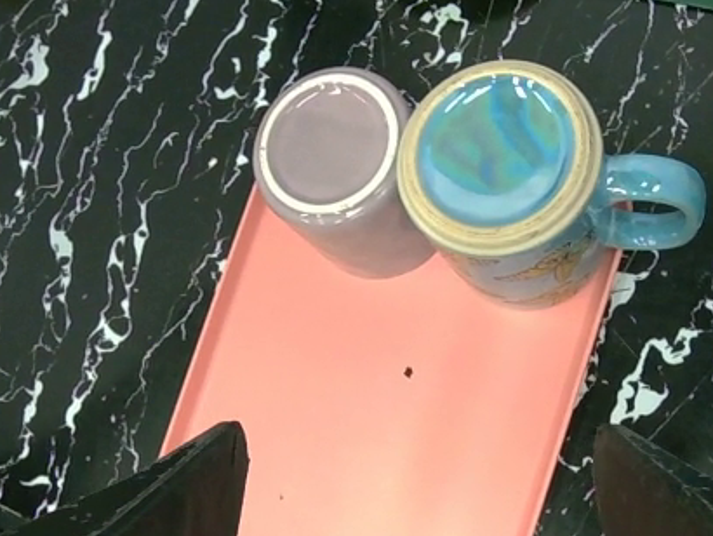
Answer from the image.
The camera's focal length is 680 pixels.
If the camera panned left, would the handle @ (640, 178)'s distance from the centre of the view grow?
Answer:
Yes.
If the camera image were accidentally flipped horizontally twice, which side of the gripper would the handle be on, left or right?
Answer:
Right.
